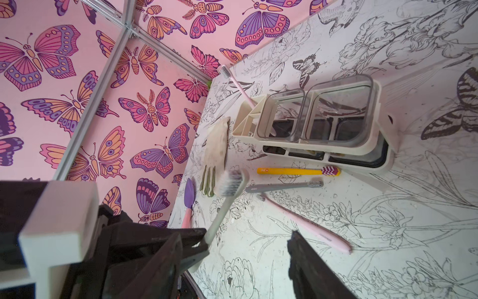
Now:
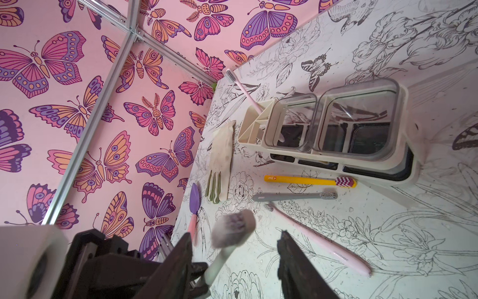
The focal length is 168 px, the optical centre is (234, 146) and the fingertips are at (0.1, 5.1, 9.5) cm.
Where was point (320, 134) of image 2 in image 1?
[307, 125]
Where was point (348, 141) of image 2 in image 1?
[333, 134]
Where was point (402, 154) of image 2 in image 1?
[376, 141]
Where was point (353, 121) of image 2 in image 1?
[338, 116]
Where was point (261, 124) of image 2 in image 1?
[253, 118]
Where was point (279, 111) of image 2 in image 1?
[271, 106]
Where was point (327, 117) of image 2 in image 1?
[313, 111]
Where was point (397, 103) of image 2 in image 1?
[372, 96]
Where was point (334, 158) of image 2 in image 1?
[319, 146]
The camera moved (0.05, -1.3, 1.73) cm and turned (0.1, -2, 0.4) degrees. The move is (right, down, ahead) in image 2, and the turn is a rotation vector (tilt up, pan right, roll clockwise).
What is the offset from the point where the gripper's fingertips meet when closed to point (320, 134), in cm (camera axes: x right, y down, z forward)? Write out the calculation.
In image 1: (307, 125)
Lens distortion: small, but non-square pixels can throw off triangulation
Estimated depth ≈ 21.4 cm
Right of the camera = (x - centre x) · depth / focal length = (320 - 234) · 21.4 / 168 = 11.0 cm
Down from the camera = (y - centre y) · depth / focal length = (134 - 146) · 21.4 / 168 = -1.5 cm
Offset = (right, down, depth) - fingertips = (11.0, -1.5, 21.4) - (0.1, 5.1, 9.5) = (10.9, -6.6, 11.9) cm
Would the fingertips close on that exact spot? no
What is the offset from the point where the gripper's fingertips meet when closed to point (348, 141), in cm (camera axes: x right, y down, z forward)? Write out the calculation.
In image 1: (333, 134)
Lens distortion: small
Corrected for the turn = (333, 134) rotated by (-0.1, 2, -0.4) degrees = (341, 133)
Shift in y = 133 - 141 = -8 px, too small to triangulate
Estimated depth ≈ 26.0 cm
Right of the camera = (x - centre x) · depth / focal length = (348 - 234) · 26.0 / 168 = 17.6 cm
Down from the camera = (y - centre y) · depth / focal length = (141 - 146) · 26.0 / 168 = -0.8 cm
Offset = (right, down, depth) - fingertips = (17.6, -0.8, 26.0) - (0.1, 5.1, 9.5) = (17.5, -5.9, 16.5) cm
Would the fingertips close on that exact spot? no
